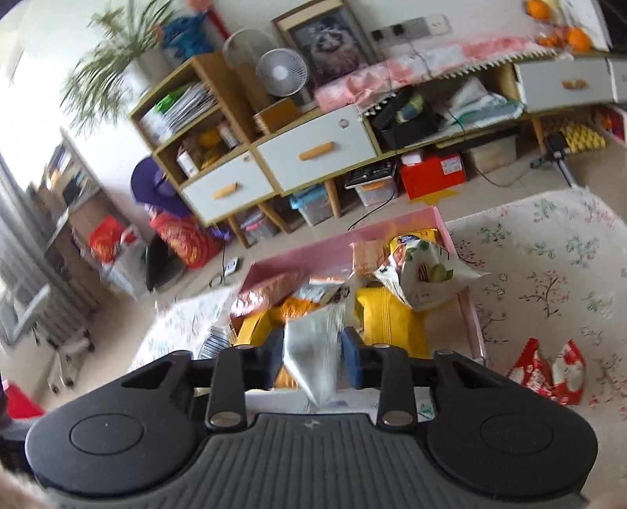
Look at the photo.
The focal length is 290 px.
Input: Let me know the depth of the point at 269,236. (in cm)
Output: About 124.6cm from the camera.
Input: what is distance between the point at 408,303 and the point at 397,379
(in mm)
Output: Around 143mm.
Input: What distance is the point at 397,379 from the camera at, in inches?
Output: Depth: 2.9in.
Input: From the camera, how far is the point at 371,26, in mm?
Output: 784mm.
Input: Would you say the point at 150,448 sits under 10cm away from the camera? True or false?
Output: true
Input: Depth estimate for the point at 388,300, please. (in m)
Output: The depth is 0.237m.
